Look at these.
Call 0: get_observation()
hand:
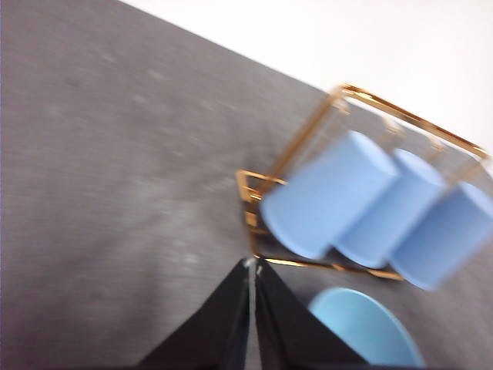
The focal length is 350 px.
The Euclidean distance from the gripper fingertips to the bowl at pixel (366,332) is 0.251 m.
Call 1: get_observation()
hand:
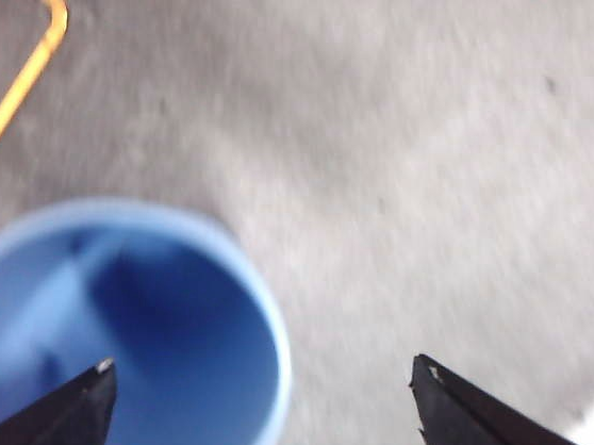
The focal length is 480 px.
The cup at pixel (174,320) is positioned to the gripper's left.
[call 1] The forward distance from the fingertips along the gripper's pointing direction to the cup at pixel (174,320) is 0.094 m.
